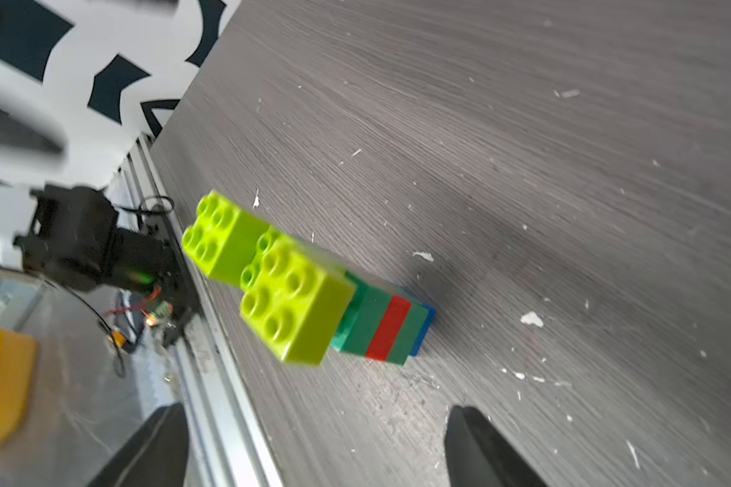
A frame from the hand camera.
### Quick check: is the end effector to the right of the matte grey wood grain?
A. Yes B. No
B. No

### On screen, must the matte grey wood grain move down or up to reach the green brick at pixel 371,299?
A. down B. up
A. down

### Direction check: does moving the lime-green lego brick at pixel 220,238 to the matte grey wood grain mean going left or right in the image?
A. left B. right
B. right

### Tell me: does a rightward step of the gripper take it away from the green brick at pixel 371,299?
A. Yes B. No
B. No

